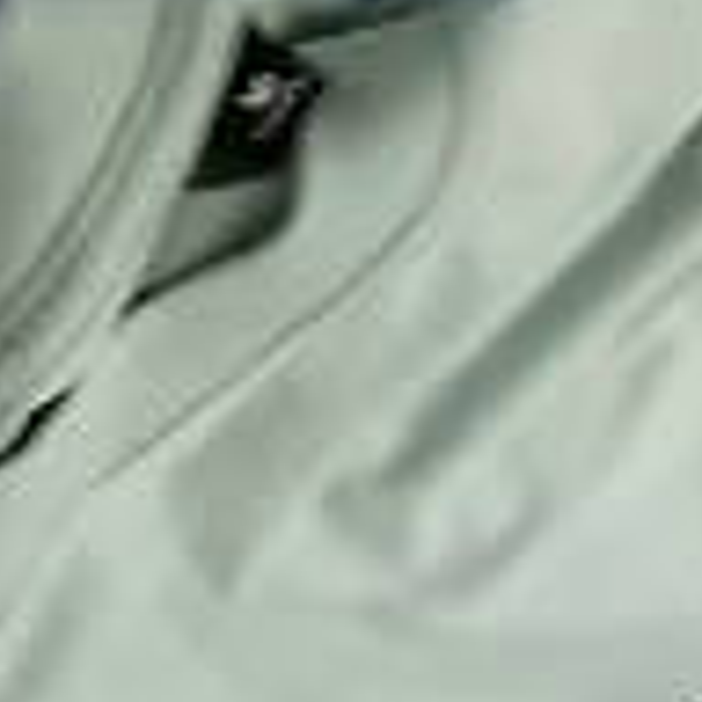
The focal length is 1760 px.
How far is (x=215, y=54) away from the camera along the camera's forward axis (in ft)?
0.805

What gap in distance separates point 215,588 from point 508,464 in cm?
6.5

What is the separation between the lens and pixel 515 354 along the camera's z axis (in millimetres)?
313

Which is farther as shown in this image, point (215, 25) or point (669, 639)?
point (669, 639)

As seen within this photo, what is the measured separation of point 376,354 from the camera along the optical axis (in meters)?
0.287

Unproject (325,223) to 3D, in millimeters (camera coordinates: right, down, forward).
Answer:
(-4, -19, 269)

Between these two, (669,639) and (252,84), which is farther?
(669,639)

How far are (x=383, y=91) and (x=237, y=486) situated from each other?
0.065 m

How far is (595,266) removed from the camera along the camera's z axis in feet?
1.059

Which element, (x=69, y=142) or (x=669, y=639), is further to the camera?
(x=669, y=639)

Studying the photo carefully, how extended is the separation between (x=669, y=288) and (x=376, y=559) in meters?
0.081

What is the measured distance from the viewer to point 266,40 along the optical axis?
0.258 meters

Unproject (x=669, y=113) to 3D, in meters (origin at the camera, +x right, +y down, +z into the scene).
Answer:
(0.057, -0.042, 0.319)

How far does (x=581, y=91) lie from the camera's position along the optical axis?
11.90 inches

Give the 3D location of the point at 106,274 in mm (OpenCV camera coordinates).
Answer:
(-33, -10, 241)

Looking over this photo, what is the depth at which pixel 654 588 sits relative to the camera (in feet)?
1.215

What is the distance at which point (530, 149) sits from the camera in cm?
29.5

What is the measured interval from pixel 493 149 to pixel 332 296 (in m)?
0.037

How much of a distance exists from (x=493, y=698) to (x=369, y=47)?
0.139 meters

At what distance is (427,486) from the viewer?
30.7 cm
